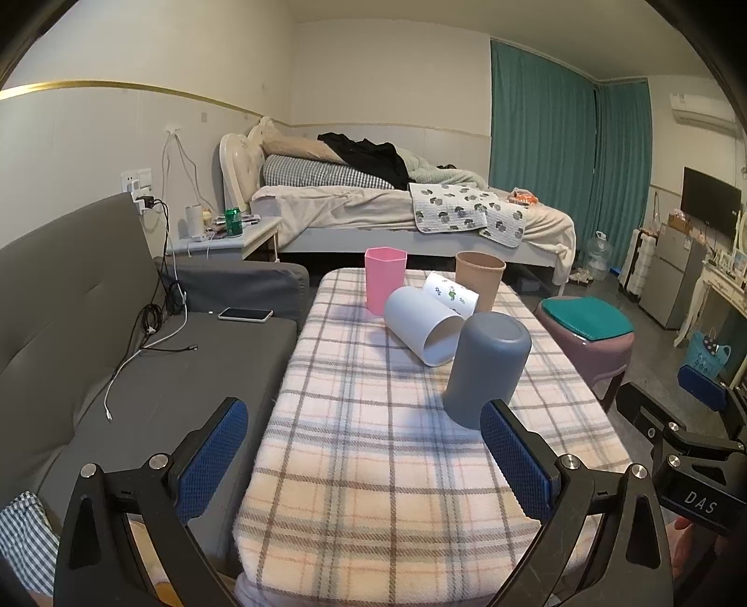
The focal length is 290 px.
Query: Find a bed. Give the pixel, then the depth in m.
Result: [406, 212], 1.435 m
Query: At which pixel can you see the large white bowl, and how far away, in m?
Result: I can't see the large white bowl here.
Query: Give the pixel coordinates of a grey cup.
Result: [486, 369]
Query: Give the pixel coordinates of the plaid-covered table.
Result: [374, 448]
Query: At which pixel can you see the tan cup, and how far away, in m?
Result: [480, 279], 0.425 m
